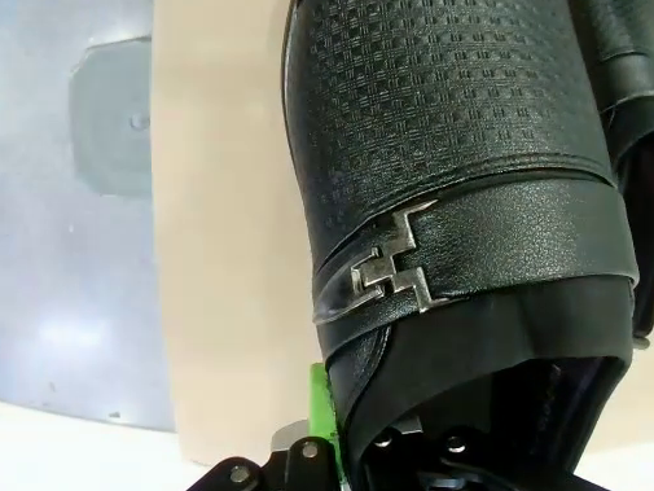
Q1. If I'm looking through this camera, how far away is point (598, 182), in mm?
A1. Roughly 101 millimeters

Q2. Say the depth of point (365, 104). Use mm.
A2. Roughly 112 millimeters

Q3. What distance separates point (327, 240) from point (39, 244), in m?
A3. Roughly 1.327 meters

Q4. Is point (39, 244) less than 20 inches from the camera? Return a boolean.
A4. False

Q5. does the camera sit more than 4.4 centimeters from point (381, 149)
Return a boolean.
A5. True

